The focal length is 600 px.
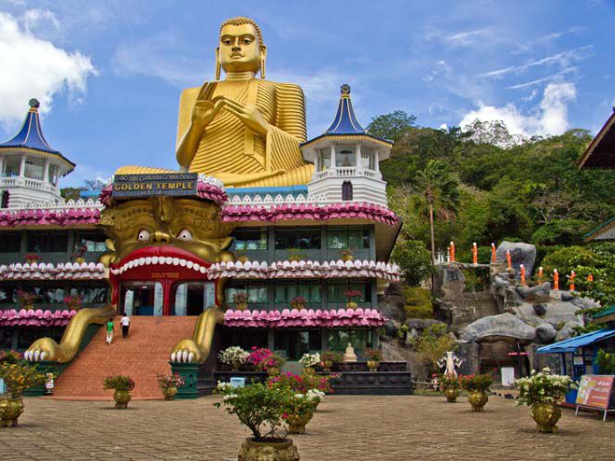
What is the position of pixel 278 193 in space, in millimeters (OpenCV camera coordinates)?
(-1621, -2066, 33367)

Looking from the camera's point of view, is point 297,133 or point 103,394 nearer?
point 103,394

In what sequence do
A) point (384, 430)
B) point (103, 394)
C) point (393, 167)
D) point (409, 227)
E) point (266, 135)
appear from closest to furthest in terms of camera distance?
point (384, 430) < point (103, 394) < point (266, 135) < point (409, 227) < point (393, 167)

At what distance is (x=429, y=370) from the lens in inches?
1302

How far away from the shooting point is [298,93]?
41.8 meters

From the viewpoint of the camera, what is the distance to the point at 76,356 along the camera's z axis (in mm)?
25088

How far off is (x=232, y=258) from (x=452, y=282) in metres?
20.3

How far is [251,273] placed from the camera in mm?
28330

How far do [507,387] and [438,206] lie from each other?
72.8ft

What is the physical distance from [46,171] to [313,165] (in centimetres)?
1549

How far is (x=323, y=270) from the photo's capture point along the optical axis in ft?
92.0

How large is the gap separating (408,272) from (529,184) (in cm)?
2115

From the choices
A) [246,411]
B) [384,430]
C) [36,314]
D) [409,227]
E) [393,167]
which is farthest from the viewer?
[393,167]

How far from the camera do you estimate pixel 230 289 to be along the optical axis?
30198 millimetres

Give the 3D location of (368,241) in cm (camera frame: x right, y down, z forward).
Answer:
(303, 53, 2975)

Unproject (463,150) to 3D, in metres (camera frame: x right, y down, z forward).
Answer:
(19.98, -10.23, 76.49)

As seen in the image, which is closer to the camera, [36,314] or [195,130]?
[36,314]

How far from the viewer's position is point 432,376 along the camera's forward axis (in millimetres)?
31005

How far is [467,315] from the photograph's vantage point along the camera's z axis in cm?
3915

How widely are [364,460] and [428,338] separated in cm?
2449

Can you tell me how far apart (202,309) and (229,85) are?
15.6 metres

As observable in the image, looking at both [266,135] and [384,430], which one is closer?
[384,430]

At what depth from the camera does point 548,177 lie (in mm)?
59038
